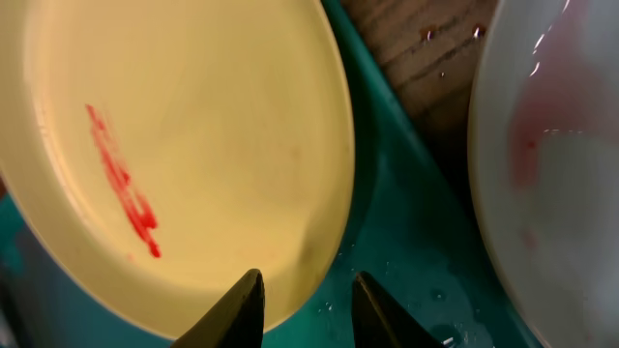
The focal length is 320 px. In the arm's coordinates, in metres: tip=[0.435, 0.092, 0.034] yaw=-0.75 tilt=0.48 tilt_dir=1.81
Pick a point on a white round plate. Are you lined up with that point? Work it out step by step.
White round plate: pixel (561, 164)
Spot straight below the gripper: (341, 245)
Offset right in the picture ≈ 0.066 m
Offset up in the picture ≈ 0.037 m
Picture right, in the arm's axes = (cos(yaw), sin(yaw)) = (cos(-0.75), sin(-0.75)) = (0.732, -0.682)
Picture up, in the arm's axes = (-sin(yaw), cos(yaw)) = (0.682, 0.732)
Move = offset right × picture right + offset up × picture up = 0.066 × (0.732, -0.682) + 0.037 × (0.682, 0.732) = (0.074, -0.018) m
New position = tip + move = (0.435, 0.092) + (0.074, -0.018) = (0.509, 0.074) m
Distance to move = √(0.074² + (-0.018)²) = 0.076 m
Lined up (within 0.02 m)? 0.076 ≥ 0.02, so no
